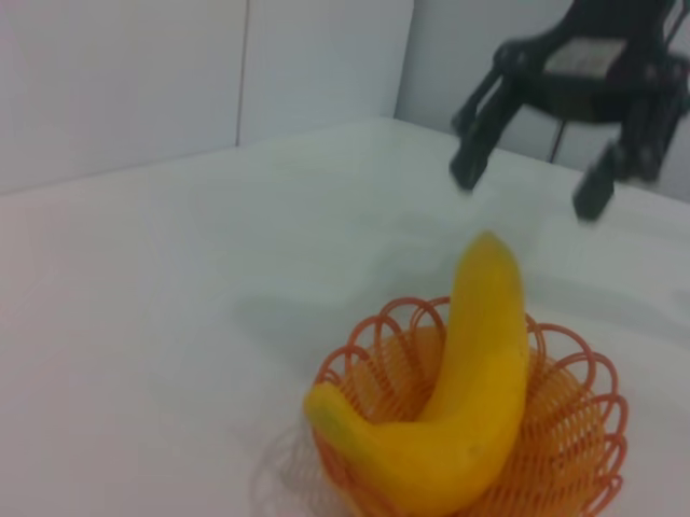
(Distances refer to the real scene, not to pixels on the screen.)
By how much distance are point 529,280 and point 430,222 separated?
128 millimetres

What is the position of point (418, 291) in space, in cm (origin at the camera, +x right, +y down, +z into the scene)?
(6.4, 2.4, 51.7)

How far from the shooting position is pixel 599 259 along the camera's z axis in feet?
2.083

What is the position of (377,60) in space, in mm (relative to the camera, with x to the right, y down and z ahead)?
(59, -295, 969)

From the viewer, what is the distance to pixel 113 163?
2.047 feet

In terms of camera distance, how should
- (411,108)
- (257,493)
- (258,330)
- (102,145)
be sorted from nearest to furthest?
1. (257,493)
2. (258,330)
3. (102,145)
4. (411,108)

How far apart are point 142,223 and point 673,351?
42.6 cm

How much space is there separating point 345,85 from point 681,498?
0.702 meters

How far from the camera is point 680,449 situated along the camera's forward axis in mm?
389

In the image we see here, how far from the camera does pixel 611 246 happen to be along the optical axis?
67.2cm

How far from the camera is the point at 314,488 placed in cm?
31.2

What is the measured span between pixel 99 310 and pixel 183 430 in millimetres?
128

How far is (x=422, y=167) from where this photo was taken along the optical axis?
0.823 m

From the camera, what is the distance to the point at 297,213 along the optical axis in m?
0.622

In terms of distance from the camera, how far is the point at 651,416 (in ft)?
1.365

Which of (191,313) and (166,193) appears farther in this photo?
(166,193)

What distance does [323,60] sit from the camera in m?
0.851

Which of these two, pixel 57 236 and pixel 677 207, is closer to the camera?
pixel 57 236

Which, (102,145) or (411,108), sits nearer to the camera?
(102,145)

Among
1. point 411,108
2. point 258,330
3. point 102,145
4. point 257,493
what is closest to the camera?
point 257,493

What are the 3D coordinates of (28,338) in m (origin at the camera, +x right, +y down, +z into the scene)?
(-0.181, 0.045, 0.388)

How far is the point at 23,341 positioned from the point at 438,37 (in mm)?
809

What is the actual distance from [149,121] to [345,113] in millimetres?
368
